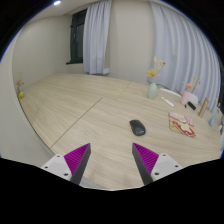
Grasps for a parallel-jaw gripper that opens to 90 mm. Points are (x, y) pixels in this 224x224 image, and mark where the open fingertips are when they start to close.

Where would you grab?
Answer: [[130, 133], [147, 131]]

